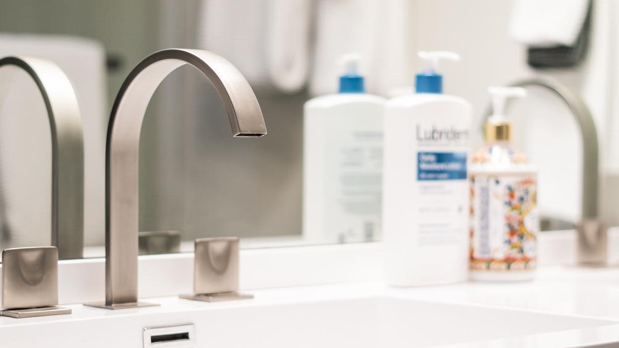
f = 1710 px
Find the distance between the surface at 106,30 and the bathroom sink at 239,347. I need it in feet. Roughly is fine. Tell me briefly.
=> Around 1 foot.
What's the camera's distance to the faucet base plate at 30,312? I need it in feet. Roughly is fine. Tell me briefly.
=> 4 feet or so.
What's the depth of the bathroom sink at 239,347 in this frame? I need it in feet. Roughly is fine. Tell me briefly.
=> 5 feet.
What's the length of the vector from the faucet base plate at 30,312 to the surface at 104,0? I need it in feet. Roughly is fine. Tell me briefly.
=> My estimate is 1 foot.
